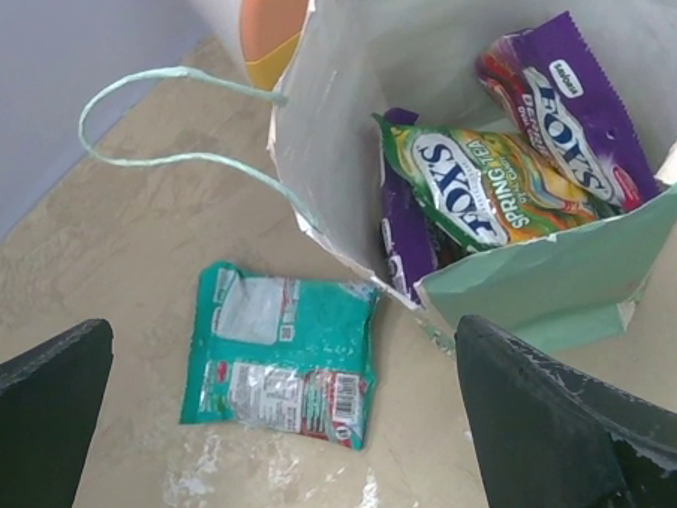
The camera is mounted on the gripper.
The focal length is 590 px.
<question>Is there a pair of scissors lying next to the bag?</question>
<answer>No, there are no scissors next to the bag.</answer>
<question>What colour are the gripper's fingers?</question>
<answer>Black</answer>
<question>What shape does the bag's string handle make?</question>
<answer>A curved loop</answer>
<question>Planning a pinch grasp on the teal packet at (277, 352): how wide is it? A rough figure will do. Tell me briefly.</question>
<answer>About 0.15 meters across.</answer>
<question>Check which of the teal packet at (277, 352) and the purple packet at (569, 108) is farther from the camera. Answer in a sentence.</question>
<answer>The teal packet is deeper.</answer>
